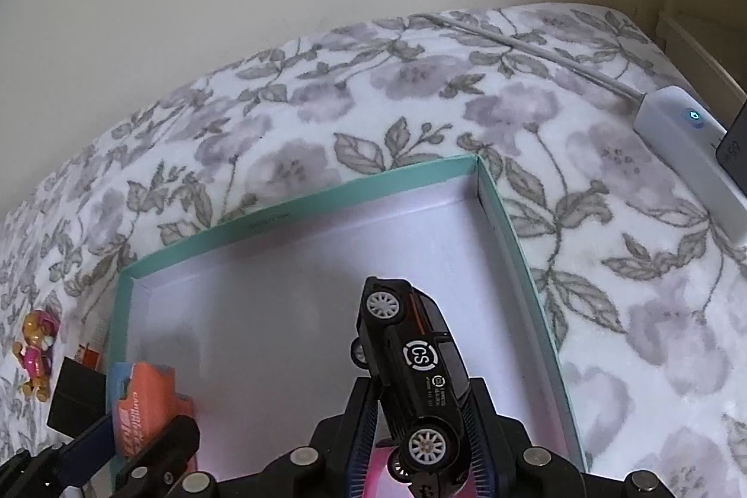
Suppose the white power strip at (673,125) gets nudged to the left in the picture; would it end up more centred? Answer: Yes.
If this photo were converted to a disparity image with closer points shown lighter, which would be darker, the black toy car or the white power strip? Answer: The white power strip.
To keep a tool well away from the white power strip, on which side of the black toy car should it wait, right or left in the image? Answer: Left.
Ranked by vertical place in the image, with rank 1 nearest the top edge, which of the black toy car or the white power strip has the lower-numbered rank? Answer: The white power strip.
To make 'the black toy car is ___ the camera than the white power strip' true, which would you put in the blank, farther from or closer to? Answer: Closer to.
